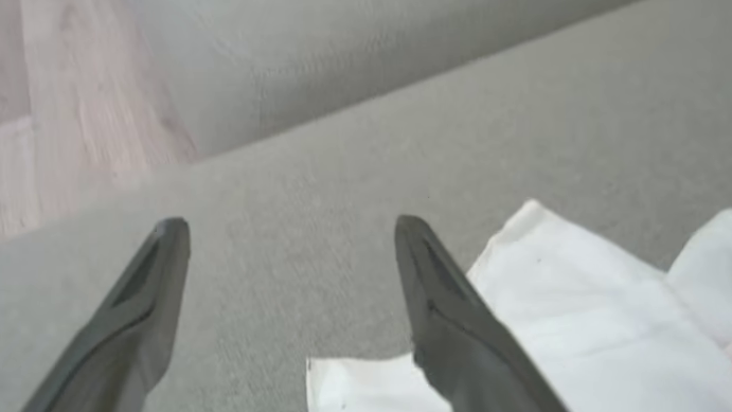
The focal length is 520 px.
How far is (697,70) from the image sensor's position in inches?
13.25

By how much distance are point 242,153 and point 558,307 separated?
0.20 meters

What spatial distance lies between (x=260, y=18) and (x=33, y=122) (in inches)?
28.61

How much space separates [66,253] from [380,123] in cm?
20.1

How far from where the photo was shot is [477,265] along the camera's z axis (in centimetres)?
24.1

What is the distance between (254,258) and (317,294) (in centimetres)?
4.0

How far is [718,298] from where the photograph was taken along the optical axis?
20.2cm

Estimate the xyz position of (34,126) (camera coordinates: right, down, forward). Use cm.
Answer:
(-64.7, -15.6, 92.6)

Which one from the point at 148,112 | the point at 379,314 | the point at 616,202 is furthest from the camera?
the point at 148,112

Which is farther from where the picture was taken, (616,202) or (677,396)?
(616,202)

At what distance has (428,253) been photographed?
0.10 m

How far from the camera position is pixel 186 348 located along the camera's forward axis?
0.22 m

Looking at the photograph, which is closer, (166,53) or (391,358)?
(391,358)

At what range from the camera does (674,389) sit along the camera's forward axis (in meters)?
0.19

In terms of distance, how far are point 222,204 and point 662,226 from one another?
0.22m

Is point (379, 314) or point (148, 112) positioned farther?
point (148, 112)

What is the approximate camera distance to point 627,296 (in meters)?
0.21

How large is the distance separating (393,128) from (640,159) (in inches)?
5.15

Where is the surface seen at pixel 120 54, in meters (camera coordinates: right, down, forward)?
(-0.547, -0.340, 1.082)

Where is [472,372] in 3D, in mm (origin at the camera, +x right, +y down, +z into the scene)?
(15, 24, 79)

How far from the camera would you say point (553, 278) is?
234mm

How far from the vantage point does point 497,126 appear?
0.31m

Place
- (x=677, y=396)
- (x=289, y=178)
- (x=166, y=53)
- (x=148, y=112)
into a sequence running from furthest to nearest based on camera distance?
1. (x=148, y=112)
2. (x=166, y=53)
3. (x=289, y=178)
4. (x=677, y=396)
